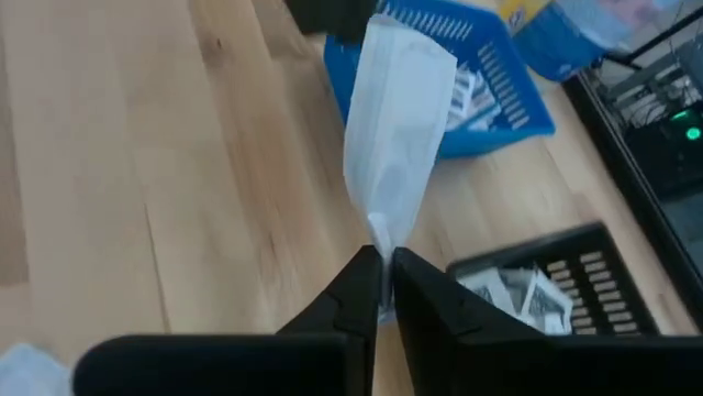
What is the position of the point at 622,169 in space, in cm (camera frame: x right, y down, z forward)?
(29.2, -3.3, 38.3)

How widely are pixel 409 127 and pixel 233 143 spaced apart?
123mm

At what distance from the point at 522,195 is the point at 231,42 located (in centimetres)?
24.4

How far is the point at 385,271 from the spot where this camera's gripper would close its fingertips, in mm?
6

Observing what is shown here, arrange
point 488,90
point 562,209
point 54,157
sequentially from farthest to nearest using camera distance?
point 562,209, point 488,90, point 54,157

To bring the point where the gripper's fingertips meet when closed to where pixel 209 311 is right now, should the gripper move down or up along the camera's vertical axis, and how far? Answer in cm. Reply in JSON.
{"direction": "down", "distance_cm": 2.8}

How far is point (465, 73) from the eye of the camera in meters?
0.263

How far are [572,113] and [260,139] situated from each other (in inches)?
14.64

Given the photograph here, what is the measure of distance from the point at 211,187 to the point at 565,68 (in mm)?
351

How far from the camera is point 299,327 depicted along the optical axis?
0.061m

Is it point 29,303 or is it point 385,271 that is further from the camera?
point 29,303

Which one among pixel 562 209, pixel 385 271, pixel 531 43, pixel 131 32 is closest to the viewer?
pixel 385 271

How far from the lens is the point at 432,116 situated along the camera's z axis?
107 millimetres

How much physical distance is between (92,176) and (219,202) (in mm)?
54

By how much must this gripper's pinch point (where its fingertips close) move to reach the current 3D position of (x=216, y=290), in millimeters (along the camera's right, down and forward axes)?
(-69, 20, 44)

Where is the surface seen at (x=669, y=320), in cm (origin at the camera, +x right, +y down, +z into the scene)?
(28.3, 10.7, 31.6)

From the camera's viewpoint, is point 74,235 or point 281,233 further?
point 281,233

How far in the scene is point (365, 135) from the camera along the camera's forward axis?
106mm

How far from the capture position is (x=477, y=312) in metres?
0.066

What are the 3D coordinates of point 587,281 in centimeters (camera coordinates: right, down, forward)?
(15.5, 5.3, 23.4)

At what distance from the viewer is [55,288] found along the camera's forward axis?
128mm

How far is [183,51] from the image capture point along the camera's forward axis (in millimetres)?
206

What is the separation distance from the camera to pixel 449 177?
25.7cm

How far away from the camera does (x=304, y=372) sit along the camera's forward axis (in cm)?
3.6

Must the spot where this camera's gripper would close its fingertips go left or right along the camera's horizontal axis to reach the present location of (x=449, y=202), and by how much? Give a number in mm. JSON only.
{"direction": "right", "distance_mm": 55}

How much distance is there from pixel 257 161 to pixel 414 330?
14.3 centimetres

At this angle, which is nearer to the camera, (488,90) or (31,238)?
(31,238)
